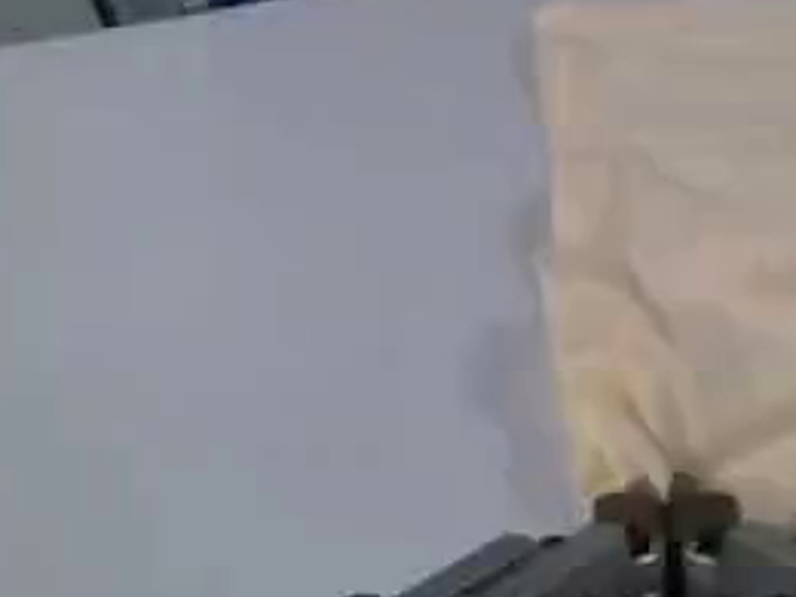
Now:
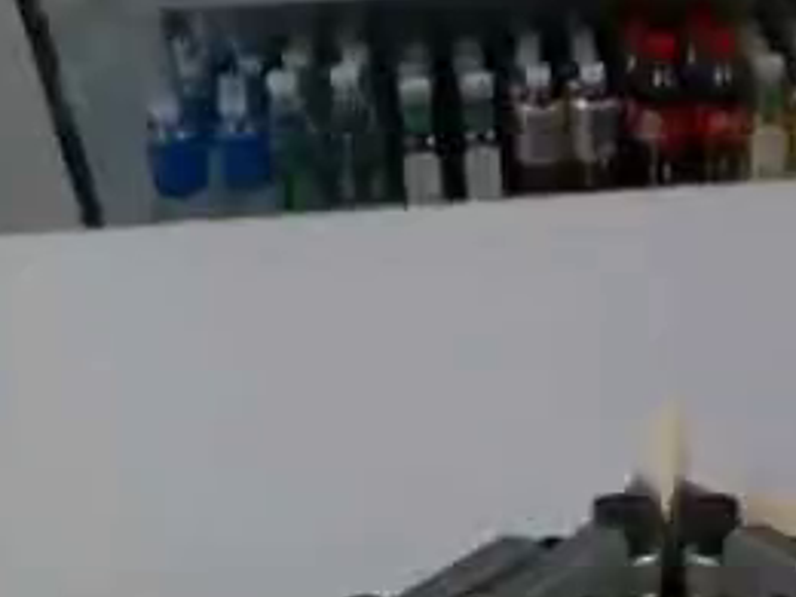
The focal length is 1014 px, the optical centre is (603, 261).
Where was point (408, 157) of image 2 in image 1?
hidden
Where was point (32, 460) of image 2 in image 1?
[157, 152]
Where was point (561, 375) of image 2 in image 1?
[551, 62]
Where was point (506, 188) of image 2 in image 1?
hidden
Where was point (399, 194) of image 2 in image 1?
hidden
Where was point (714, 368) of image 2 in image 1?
[672, 45]
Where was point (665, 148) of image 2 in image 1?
out of view
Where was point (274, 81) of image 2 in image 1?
out of view
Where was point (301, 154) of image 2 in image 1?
hidden
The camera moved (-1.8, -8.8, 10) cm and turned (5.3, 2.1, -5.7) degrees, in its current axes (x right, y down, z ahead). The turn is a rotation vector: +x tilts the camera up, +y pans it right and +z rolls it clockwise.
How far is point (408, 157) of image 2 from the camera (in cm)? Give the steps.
Same point in image 1: hidden, so can't triangulate
Estimated depth ~ 124.8 cm
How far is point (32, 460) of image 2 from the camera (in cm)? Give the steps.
Same point in image 1: (157, 152)
Lens distortion: small
Without the rotation = (157, 152) rotated by (-5.3, -2.1, 5.7) degrees = (124, 199)
Disparity in y = 199 - 460 = -261 px
Pixels from centre = 199 - 261 = -62 px
Depth = (focal length * move down - pixels from centre * move ahead) / disparity = (1014 * (-8.8) - (-62) * 10) / (-261) = (-8923.2 - (-620)) / (-261) = -8303.2 / (-261) = 31.8 cm
